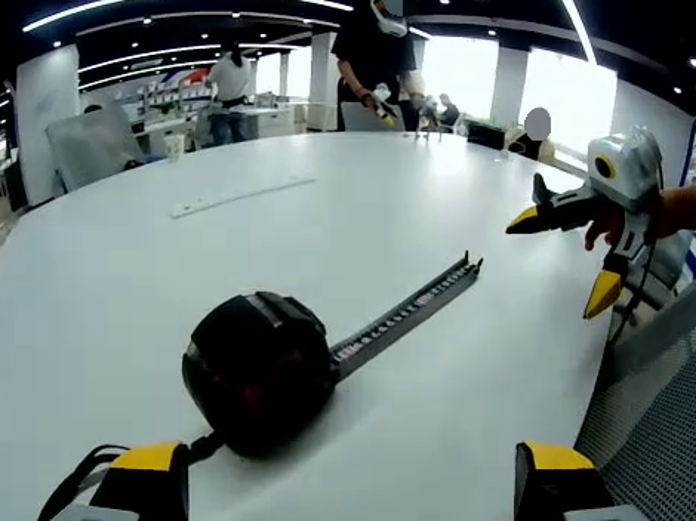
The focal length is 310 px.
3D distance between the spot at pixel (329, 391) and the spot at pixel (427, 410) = 7cm
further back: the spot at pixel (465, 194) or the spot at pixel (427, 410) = The spot at pixel (465, 194)
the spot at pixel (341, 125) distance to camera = 150cm
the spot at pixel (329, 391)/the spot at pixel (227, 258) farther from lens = The spot at pixel (227, 258)
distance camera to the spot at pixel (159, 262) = 36cm
